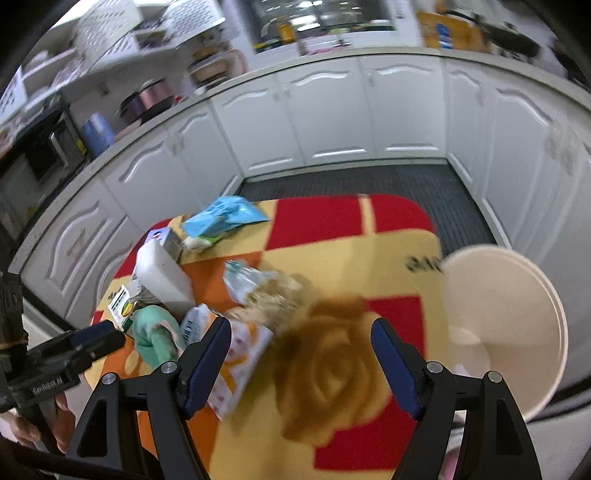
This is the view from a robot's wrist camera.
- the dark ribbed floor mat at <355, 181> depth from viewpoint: 123 cm
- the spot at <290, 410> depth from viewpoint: 16 cm
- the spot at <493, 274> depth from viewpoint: 27 cm
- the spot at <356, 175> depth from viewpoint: 127 cm
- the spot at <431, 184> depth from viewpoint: 105 cm
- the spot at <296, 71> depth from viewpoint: 89 cm
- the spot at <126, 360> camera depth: 23 cm
